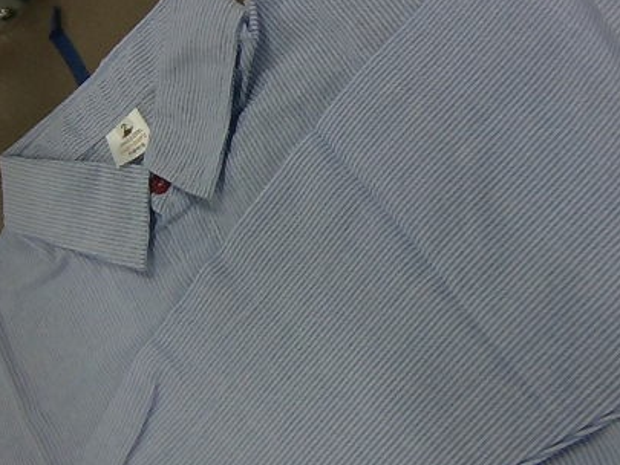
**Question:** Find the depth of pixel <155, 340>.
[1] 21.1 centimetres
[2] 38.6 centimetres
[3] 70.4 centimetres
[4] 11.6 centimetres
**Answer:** 2

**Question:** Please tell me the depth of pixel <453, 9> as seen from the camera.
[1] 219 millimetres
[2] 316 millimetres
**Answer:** 2

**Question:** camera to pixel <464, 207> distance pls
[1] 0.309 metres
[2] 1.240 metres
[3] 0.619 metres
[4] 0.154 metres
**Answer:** 1

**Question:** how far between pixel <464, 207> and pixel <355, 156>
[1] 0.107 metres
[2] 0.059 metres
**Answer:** 2

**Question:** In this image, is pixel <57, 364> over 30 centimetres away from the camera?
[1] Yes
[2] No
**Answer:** 1

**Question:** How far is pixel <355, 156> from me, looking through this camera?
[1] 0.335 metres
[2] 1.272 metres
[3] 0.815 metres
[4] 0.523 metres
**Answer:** 1

